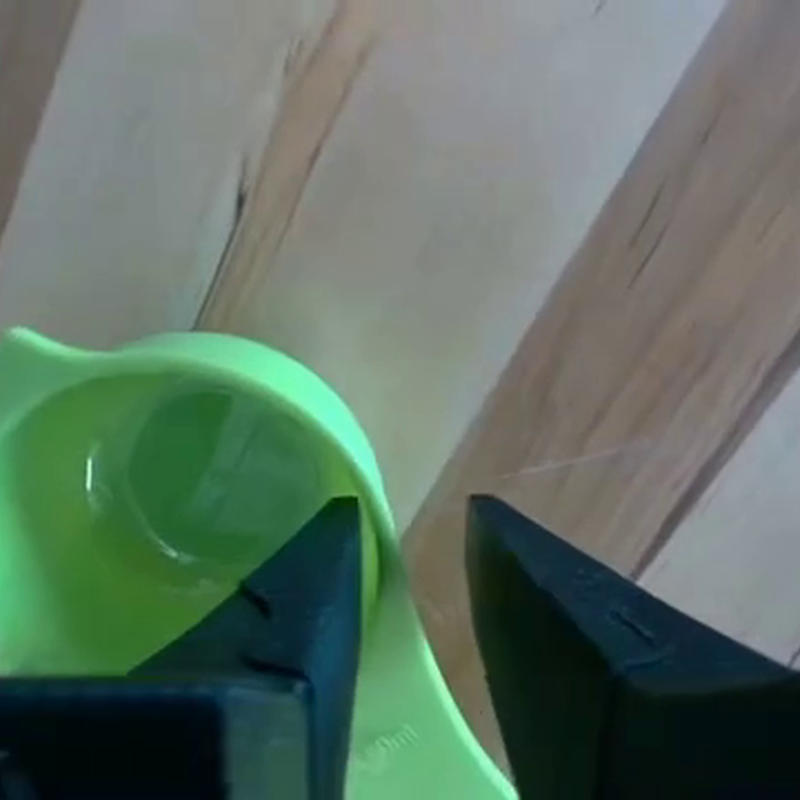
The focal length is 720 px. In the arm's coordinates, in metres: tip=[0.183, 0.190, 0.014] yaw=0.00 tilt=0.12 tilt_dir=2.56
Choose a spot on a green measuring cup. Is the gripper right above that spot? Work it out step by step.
Green measuring cup: pixel (158, 452)
Where the gripper would land: (424, 464)
Gap right in the image ≈ -0.047 m
Gap up in the image ≈ 0.004 m
Image right, in the arm's axes = (cos(yaw), sin(yaw)) = (cos(0.00), sin(0.00)) = (1.000, 0.000)
Image up, in the arm's axes = (-sin(yaw), cos(yaw)) = (0.000, 1.000)
Move = gap right × image right + gap up × image up = -0.047 × (1.000, 0.000) + 0.004 × (0.000, 1.000) = (-0.047, 0.004) m
Goal = tip + move = (0.183, 0.190) + (-0.047, 0.004) = (0.136, 0.194) m
Distance to move = √((-0.047)² + 0.004²) = 0.047 m
Lined up (within 0.02 m)? 0.047 ≥ 0.02, so no
